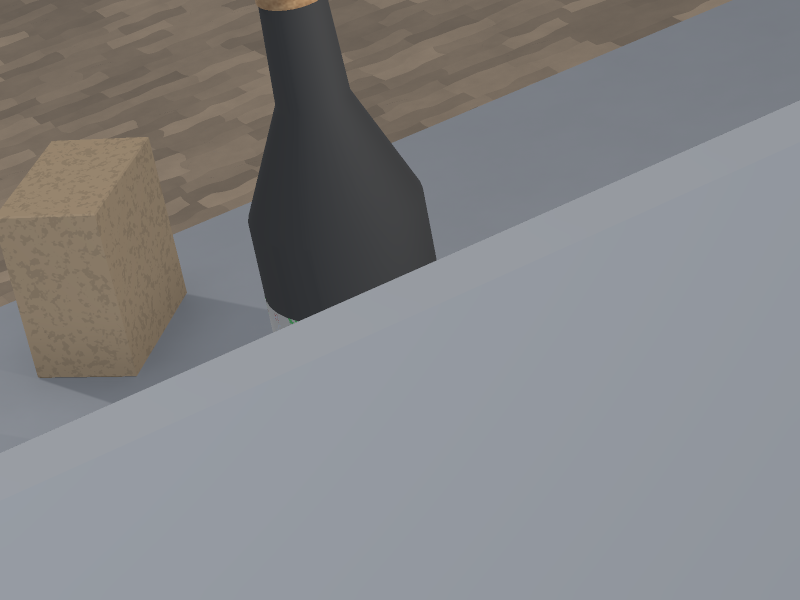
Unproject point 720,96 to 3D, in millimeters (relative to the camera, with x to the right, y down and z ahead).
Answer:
(191, -121, 1563)

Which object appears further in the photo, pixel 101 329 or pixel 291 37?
pixel 101 329

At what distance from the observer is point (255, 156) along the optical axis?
346.6 cm

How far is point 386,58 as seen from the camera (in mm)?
3664

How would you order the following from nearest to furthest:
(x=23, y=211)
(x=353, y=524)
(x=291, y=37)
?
(x=353, y=524)
(x=291, y=37)
(x=23, y=211)

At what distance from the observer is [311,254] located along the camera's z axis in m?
1.088

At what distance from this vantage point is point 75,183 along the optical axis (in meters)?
1.382

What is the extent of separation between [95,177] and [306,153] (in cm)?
32.6

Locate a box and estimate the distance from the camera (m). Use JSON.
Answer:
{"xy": [92, 257], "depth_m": 1.361}

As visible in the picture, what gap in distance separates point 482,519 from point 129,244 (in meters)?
0.713

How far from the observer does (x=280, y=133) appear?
3.568ft

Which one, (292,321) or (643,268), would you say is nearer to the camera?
(643,268)

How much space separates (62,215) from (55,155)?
0.073 m

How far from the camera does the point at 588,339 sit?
0.697 metres

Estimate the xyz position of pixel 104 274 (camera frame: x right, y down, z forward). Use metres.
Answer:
(-0.154, -0.013, 1.365)

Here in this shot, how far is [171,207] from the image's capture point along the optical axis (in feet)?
11.087

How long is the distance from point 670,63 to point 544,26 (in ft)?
6.774

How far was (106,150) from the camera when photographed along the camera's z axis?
1411 mm
